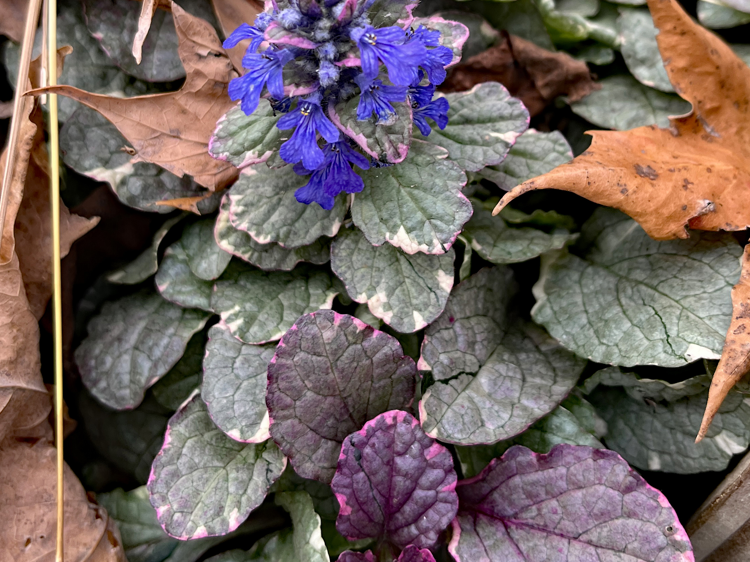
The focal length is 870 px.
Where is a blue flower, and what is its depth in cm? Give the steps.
Location: (389, 53)
Opposite edges: (350, 33), (417, 67)
Span in pixels = sqrt((417 - 350)**2 + (67 - 33)**2) = 75 px
Actual span ~ 1.9 cm
Distance from the camera = focal length * actual span / span in pixels = 870 * 1.9 / 75 = 22.0 cm
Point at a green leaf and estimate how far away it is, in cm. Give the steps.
Location: (638, 293)
Opposite edges: (535, 296), (731, 290)
Span in pixels = sqrt((731 - 535)**2 + (296 - 290)**2) = 196 px
Actual span ~ 6.1 cm
Distance from the camera = focal length * actual span / span in pixels = 870 * 6.1 / 196 = 27.1 cm
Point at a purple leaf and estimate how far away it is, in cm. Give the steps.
Location: (332, 387)
Opposite edges: (286, 454), (373, 328)
Span in pixels = sqrt((373 - 286)**2 + (454 - 328)**2) = 153 px
Actual span ~ 4.4 cm
Distance from the camera = focal length * actual span / span in pixels = 870 * 4.4 / 153 = 25.0 cm
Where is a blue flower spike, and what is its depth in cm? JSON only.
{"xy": [341, 62], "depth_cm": 23.0}
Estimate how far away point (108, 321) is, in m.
0.301
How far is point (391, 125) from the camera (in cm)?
23.8
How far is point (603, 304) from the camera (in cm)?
27.5
